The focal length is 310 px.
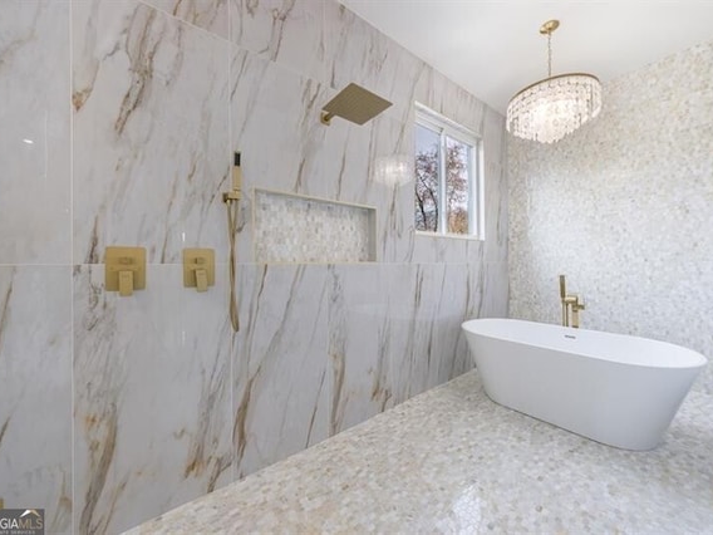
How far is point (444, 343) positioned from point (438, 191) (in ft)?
4.46

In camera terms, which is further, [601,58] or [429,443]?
[601,58]

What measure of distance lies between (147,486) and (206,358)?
1.77 feet

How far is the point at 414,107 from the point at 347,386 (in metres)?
2.15

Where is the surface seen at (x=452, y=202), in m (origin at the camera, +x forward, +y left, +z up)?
(2.94, -0.92, 0.62)

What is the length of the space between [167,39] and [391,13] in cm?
141

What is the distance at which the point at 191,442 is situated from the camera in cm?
143

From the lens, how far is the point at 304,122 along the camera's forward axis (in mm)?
1799

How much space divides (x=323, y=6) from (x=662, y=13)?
224 cm

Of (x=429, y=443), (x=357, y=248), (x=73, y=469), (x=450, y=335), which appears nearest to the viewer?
(x=73, y=469)

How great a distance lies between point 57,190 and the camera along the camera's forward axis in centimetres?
117

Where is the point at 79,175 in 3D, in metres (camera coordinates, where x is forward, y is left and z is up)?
(1.20, 1.03, 0.34)

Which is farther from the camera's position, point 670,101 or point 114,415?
point 670,101

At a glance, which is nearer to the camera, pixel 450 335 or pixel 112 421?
pixel 112 421

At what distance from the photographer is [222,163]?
1513 mm

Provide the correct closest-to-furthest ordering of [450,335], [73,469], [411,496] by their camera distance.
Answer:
[73,469] → [411,496] → [450,335]

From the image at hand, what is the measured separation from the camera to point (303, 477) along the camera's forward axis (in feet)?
5.14

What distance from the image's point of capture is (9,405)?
1.10m

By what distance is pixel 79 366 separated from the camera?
120 centimetres

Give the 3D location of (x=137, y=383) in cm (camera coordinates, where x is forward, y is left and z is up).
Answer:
(131, 89, -47)

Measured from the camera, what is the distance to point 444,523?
1.25 meters

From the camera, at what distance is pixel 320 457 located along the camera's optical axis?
5.64 ft

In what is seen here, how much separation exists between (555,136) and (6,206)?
110 inches
